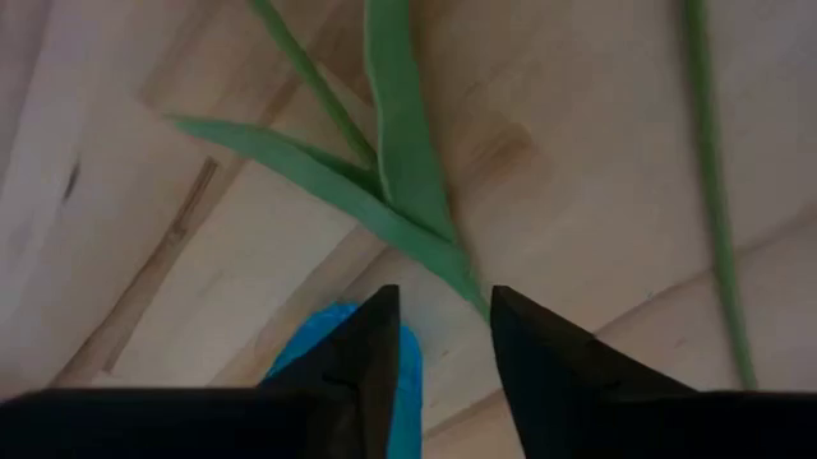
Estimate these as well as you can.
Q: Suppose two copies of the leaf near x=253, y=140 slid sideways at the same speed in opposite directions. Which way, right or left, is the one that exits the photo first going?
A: Left.
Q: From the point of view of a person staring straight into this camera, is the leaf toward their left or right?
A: Right.
